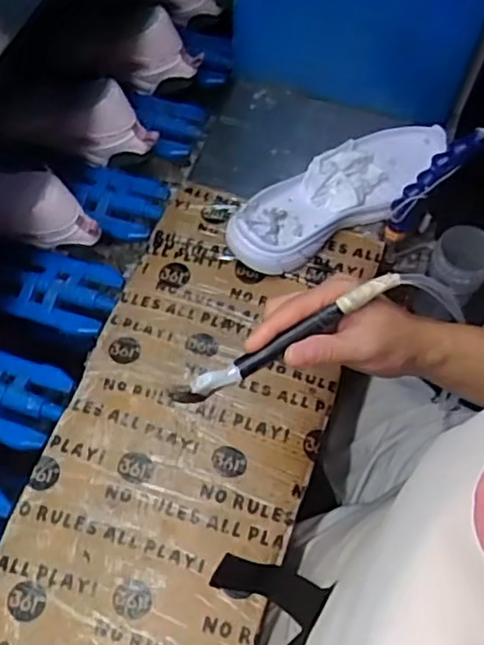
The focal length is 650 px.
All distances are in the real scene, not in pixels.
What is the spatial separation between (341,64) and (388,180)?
192mm

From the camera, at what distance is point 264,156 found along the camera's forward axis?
82.1cm

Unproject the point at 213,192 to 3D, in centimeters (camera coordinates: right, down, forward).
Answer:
(-3.4, -15.2, 77.0)

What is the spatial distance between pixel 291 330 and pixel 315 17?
1.648 feet

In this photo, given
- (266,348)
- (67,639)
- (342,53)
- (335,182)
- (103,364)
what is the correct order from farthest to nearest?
1. (342,53)
2. (335,182)
3. (103,364)
4. (67,639)
5. (266,348)

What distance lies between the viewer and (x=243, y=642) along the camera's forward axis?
535mm

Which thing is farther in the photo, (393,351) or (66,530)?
(66,530)

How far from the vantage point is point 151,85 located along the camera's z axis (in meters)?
0.887

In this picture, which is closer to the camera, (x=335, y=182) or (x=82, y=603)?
(x=82, y=603)

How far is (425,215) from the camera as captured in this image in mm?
823

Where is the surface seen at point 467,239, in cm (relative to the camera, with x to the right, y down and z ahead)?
(27.4, -10.0, 81.0)

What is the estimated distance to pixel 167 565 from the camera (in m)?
0.564

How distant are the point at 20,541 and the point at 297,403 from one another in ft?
0.951

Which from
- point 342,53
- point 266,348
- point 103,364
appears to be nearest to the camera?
point 266,348

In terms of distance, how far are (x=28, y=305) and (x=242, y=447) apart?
299mm

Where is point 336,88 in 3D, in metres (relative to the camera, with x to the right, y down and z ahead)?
(0.126, -0.314, 0.897)

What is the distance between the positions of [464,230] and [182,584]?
533mm

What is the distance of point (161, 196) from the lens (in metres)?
0.820

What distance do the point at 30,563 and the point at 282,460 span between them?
0.246 meters

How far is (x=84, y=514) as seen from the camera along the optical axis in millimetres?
580

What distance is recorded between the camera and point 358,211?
74.2cm

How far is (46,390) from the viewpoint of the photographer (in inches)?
26.55

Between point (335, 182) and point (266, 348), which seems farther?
point (335, 182)
